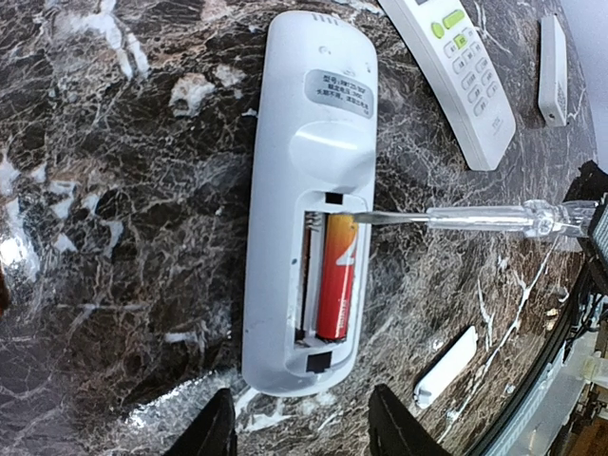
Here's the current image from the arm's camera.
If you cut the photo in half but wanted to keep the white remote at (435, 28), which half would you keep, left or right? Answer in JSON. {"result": "right"}
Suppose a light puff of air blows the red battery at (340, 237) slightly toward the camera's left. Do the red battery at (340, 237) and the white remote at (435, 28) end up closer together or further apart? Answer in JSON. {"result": "further apart"}
